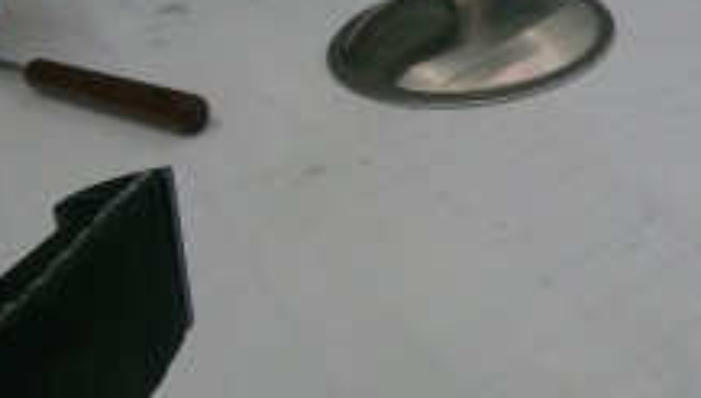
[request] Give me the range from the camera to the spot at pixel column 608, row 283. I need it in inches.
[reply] 8.0in
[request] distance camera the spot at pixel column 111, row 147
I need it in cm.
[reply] 32.9cm
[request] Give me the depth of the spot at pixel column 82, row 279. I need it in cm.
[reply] 7.2cm
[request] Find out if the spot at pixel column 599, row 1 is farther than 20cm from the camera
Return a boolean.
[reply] True
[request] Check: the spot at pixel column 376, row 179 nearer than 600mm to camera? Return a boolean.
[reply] True
